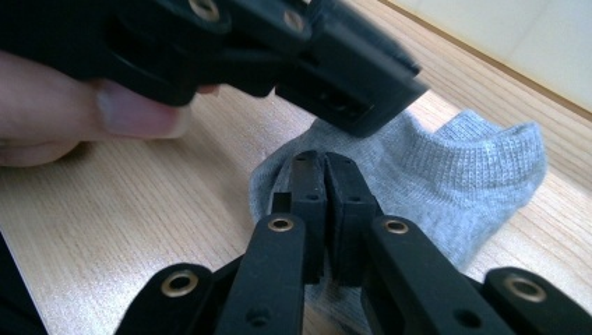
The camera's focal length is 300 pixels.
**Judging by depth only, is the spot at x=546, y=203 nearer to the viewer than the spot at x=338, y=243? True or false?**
false

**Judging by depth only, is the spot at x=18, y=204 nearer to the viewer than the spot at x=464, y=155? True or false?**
false

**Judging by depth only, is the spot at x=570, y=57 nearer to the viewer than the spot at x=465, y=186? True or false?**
false

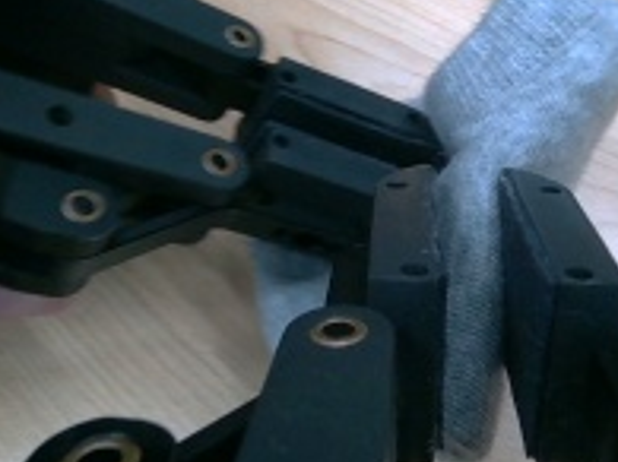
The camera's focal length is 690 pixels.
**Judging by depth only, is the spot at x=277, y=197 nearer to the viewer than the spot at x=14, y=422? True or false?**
true

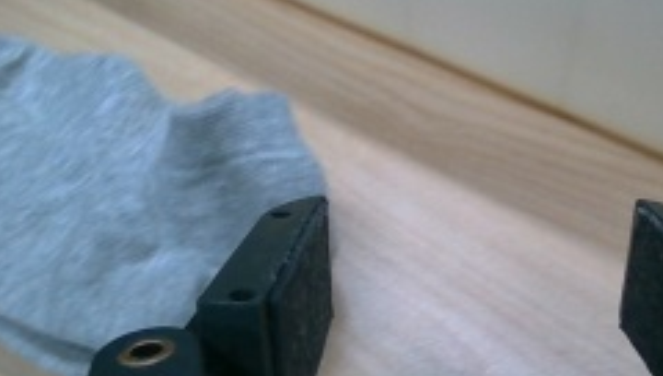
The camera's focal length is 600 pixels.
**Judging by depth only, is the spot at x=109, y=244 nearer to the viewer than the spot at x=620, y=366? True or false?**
false

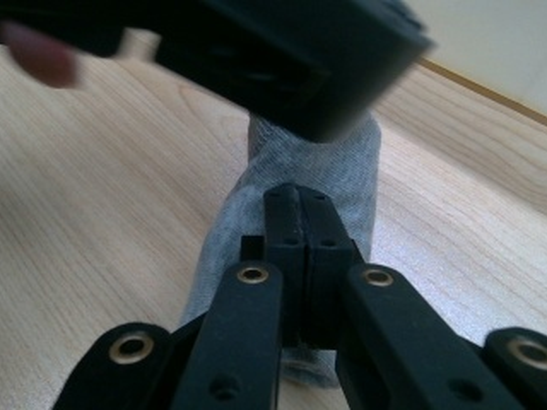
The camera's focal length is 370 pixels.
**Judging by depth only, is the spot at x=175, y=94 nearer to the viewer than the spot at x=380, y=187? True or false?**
false

